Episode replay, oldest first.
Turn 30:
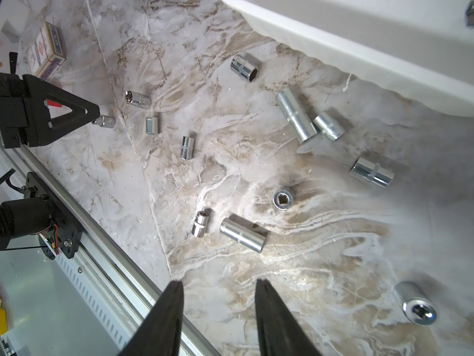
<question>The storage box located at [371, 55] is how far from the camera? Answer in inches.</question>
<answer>about 4.4 in</answer>
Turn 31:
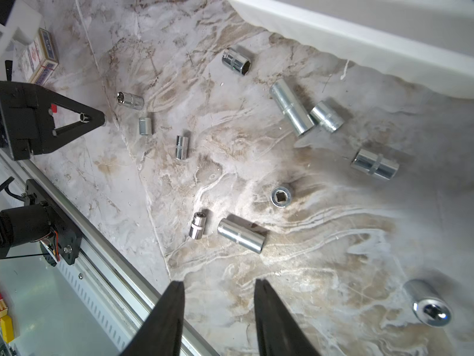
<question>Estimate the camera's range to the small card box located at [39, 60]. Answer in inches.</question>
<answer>about 12.2 in</answer>
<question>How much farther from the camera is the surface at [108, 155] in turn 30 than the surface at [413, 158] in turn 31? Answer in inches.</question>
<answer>5.6 in</answer>
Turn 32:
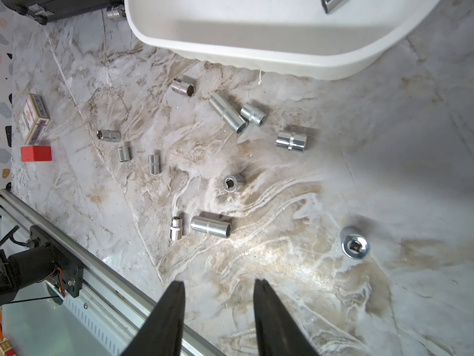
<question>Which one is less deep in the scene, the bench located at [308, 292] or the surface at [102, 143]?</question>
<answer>the bench located at [308, 292]</answer>
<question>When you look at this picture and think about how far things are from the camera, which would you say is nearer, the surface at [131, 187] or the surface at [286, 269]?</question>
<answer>the surface at [286, 269]</answer>
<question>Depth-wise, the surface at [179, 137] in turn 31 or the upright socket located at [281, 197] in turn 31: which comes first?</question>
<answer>the upright socket located at [281, 197] in turn 31</answer>
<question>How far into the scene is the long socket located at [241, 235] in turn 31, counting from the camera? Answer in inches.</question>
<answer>about 7.8 in</answer>
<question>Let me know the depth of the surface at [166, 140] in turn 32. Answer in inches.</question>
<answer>about 10.3 in</answer>
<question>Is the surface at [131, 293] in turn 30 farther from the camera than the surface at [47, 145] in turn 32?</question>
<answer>no</answer>
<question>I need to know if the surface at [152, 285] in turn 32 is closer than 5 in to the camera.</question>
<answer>no</answer>
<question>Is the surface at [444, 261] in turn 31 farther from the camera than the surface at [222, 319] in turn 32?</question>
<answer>no</answer>
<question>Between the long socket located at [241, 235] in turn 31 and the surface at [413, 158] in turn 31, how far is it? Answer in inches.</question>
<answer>about 5.7 in</answer>
